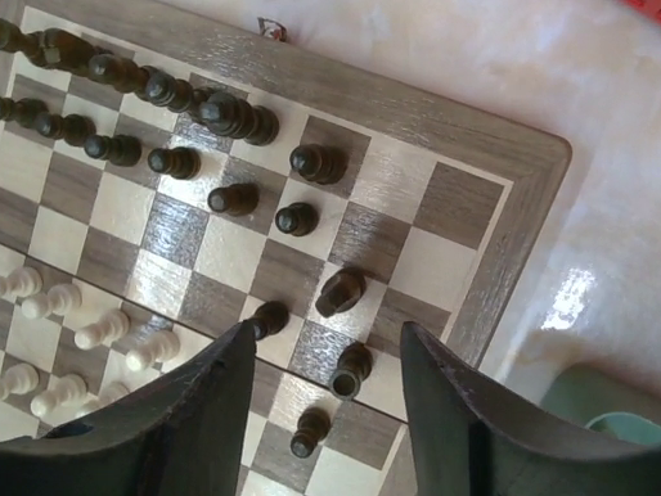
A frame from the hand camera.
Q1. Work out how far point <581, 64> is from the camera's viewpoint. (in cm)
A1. 22.6 centimetres

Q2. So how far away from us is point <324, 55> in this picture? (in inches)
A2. 8.9 inches

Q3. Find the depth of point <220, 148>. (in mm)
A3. 241 millimetres

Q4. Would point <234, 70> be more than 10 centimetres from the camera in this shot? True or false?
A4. True

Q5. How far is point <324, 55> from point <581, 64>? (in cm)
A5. 11.6 centimetres

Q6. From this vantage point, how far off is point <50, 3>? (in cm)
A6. 25.2 centimetres

